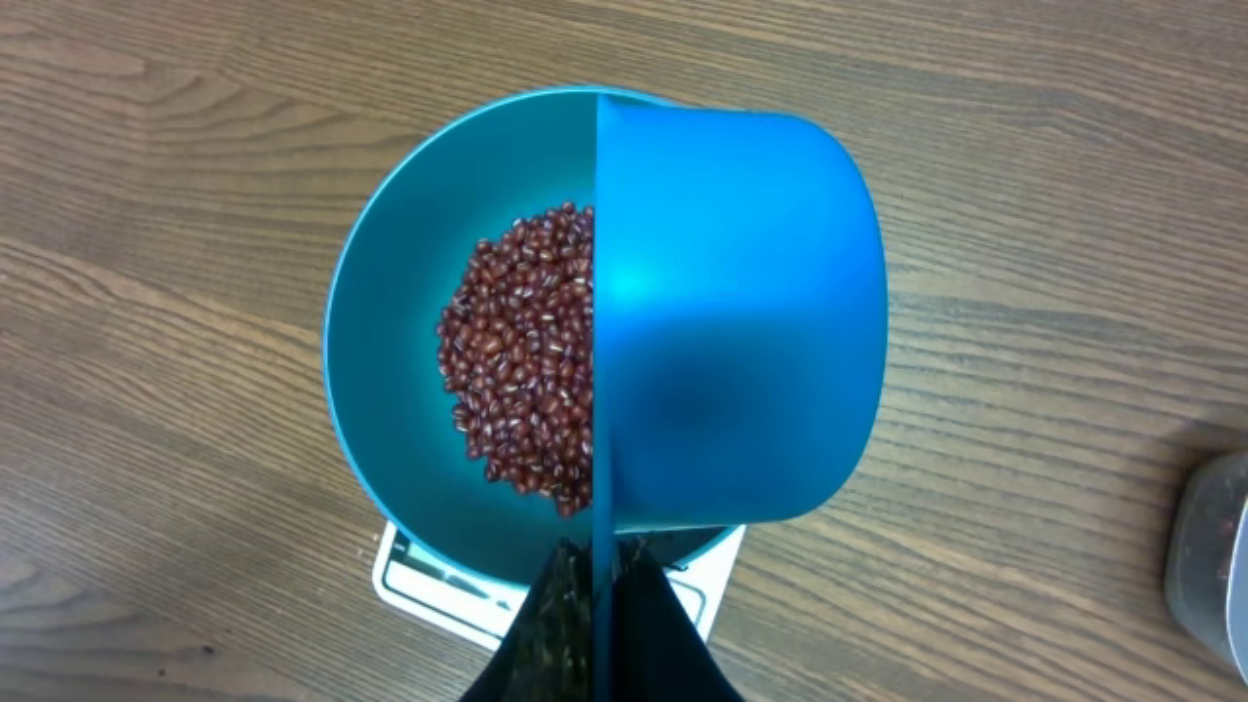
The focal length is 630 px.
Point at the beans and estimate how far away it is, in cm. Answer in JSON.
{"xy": [517, 361], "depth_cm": 25.2}
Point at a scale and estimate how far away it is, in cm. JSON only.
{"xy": [420, 576], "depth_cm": 28.8}
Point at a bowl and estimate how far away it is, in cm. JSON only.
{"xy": [390, 332], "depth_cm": 24.7}
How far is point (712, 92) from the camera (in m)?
0.316
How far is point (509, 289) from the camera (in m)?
0.259
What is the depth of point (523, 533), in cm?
23.0
